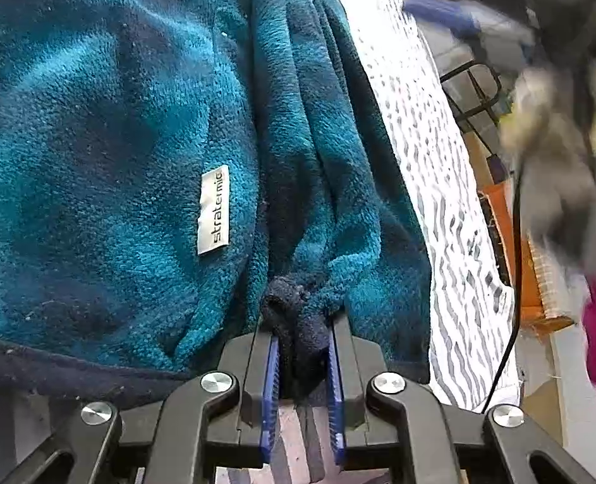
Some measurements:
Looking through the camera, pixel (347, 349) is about 10 cm away.
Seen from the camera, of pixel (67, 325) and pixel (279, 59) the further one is pixel (279, 59).
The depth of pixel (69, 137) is 9 cm.
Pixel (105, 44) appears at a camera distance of 11 cm.
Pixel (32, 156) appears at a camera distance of 8 cm.
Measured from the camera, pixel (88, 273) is 9 cm away.
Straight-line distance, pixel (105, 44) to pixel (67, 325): 9 cm.
